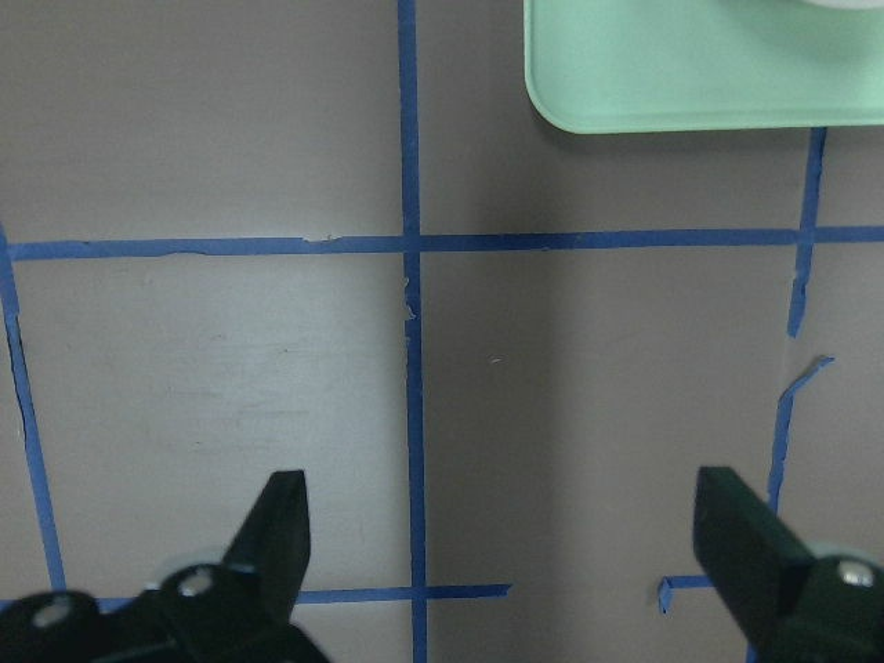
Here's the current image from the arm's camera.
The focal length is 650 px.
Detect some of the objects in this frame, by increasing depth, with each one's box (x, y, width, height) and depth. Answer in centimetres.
light green plastic tray: [525, 0, 359, 133], 36.5 cm
blue tape: [0, 228, 66, 362], 38.5 cm
blue tape: [787, 127, 39, 211], 38.6 cm
blue tape: [10, 236, 395, 25], 38.6 cm
blue tape: [398, 0, 30, 663], 39.1 cm
blue tape: [421, 229, 377, 24], 39.2 cm
blue tape: [816, 227, 68, 16], 39.5 cm
blue tape: [768, 356, 66, 156], 42.1 cm
blue tape: [0, 584, 511, 28], 44.7 cm
blue tape: [657, 575, 56, 40], 45.2 cm

